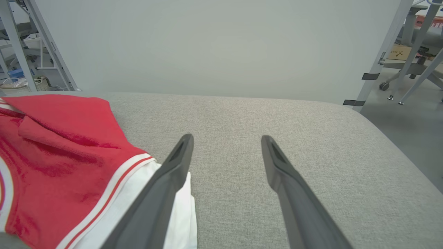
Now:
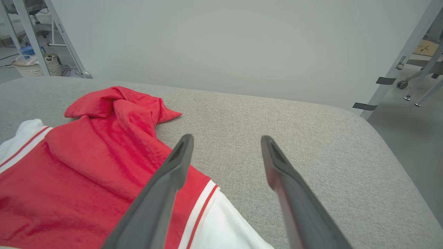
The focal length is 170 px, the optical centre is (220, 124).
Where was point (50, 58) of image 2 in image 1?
[39, 79]
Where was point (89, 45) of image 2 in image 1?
[82, 62]
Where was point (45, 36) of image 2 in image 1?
[33, 60]
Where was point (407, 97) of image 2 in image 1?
[391, 97]
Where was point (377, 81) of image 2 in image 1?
[362, 77]
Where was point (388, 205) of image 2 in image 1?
[394, 180]
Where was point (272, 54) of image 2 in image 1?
[263, 58]
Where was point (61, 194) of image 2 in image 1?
[62, 194]
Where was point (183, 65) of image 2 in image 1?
[177, 75]
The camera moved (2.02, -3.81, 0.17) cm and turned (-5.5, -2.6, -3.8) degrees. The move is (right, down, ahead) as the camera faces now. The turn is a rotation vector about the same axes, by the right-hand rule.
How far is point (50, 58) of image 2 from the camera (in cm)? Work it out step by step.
In image 1: (39, 79)
Lens distortion: too large to triangulate
Estimated depth ≈ 122.1 cm
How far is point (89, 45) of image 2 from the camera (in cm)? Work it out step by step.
In image 1: (82, 62)
Lens distortion: too large to triangulate
Estimated depth ≈ 70.1 cm
